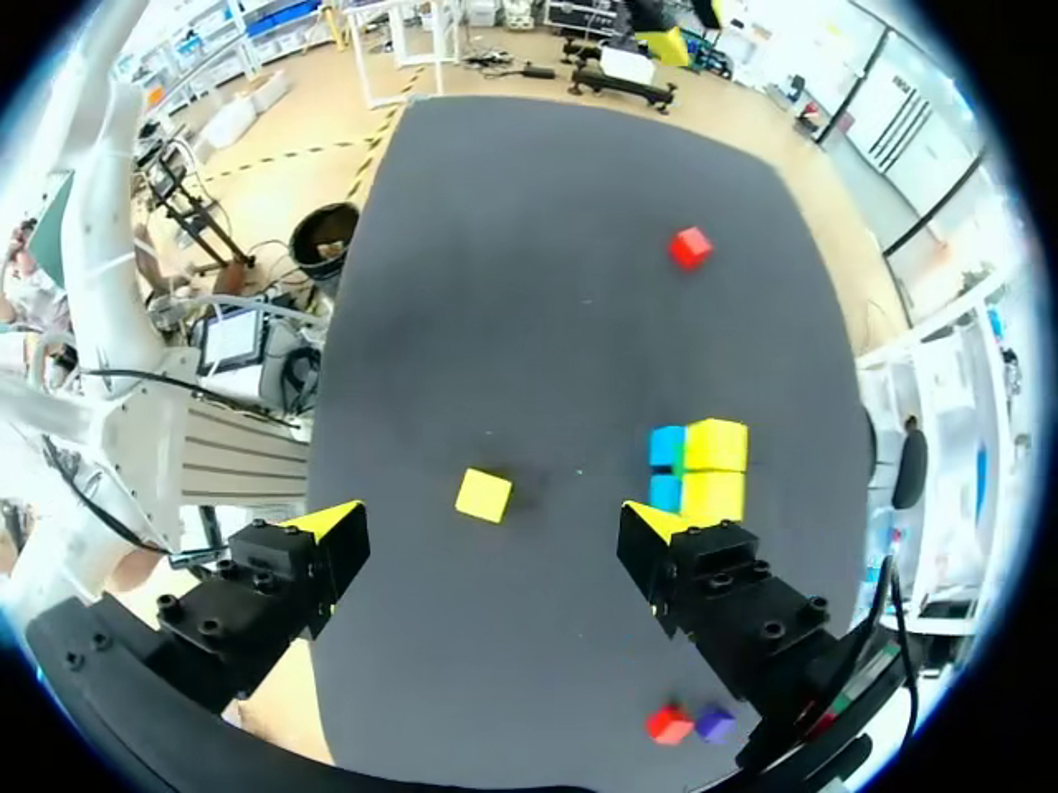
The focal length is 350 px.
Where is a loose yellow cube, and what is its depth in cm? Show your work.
Location: (483, 494)
Endpoints: (460, 488), (506, 503)
Size in the image = √((506 - 460)² + (503 - 488)²) = 48 px
Physical size ≈ 3.3 cm
Depth = focal length · physical size / size in the image = 350 · 3.3 / 48 = 24.1 cm
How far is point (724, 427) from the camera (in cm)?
19.0
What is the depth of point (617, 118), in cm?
41.0
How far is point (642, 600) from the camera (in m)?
0.237
